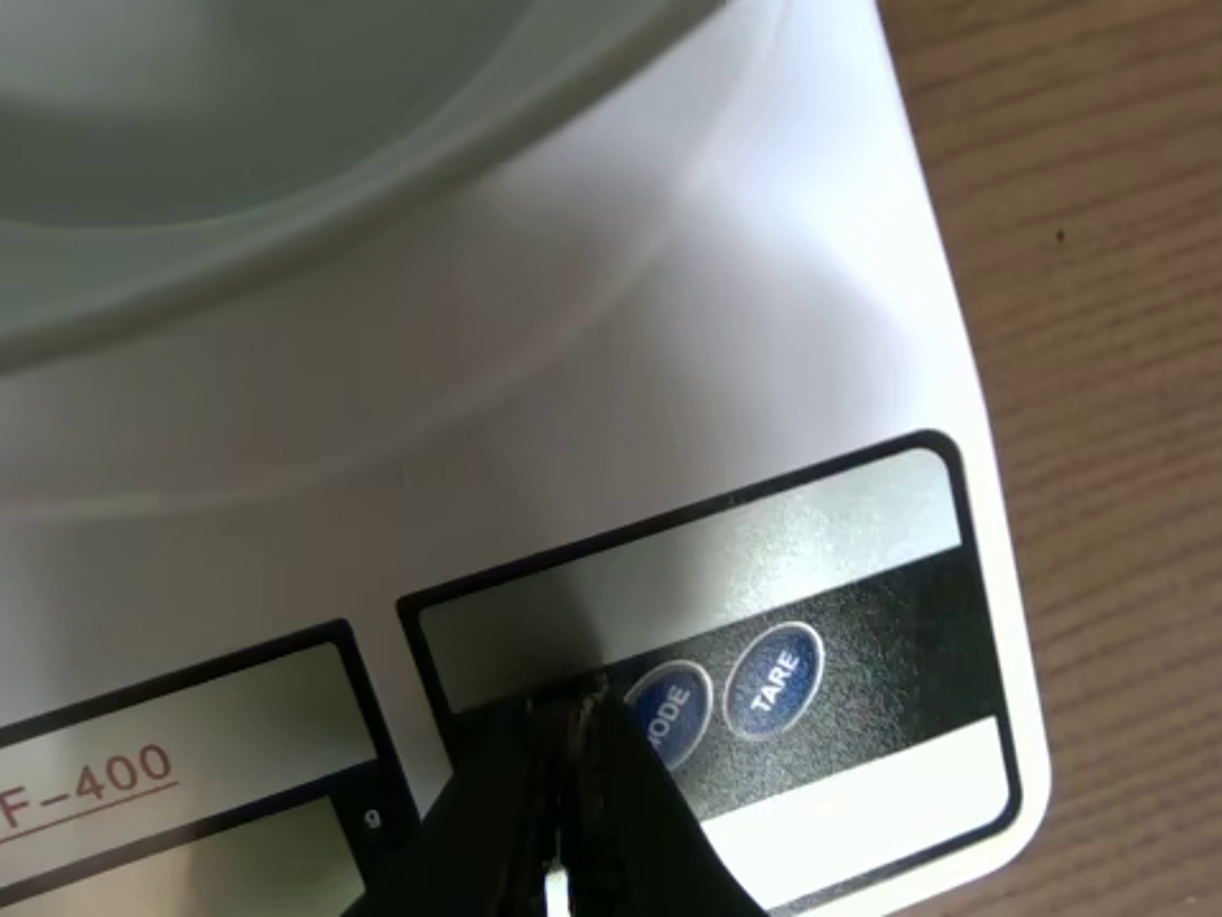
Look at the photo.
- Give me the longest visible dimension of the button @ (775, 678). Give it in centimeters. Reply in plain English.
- The overall length of the button @ (775, 678) works out to 1.5 centimeters.
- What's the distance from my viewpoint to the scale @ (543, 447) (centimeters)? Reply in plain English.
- From the viewpoint of this photo, the scale @ (543, 447) is 9.1 centimeters away.
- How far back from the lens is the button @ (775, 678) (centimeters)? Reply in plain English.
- The range from the camera to the button @ (775, 678) is 9.9 centimeters.
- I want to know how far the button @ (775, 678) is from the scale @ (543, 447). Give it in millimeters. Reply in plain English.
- The button @ (775, 678) and the scale @ (543, 447) are 40 millimeters apart.
